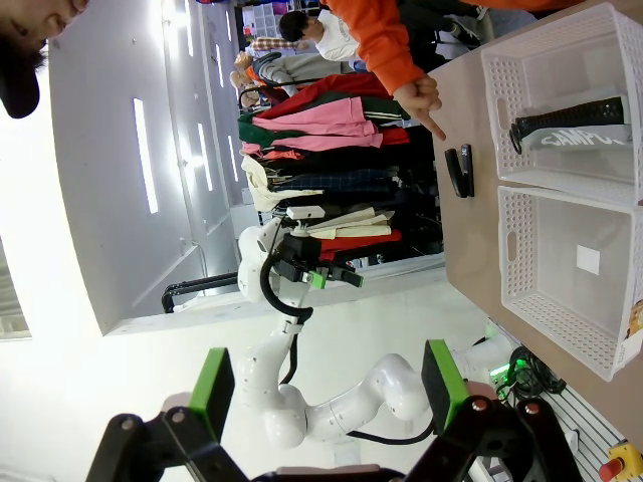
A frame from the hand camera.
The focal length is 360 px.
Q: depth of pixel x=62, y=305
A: 1887 mm
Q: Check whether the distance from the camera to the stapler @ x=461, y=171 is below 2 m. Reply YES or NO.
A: YES
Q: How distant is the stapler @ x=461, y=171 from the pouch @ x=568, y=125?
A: 471 mm
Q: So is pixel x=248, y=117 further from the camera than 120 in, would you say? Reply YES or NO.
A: NO
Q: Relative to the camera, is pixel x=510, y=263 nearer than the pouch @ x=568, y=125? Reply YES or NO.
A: NO
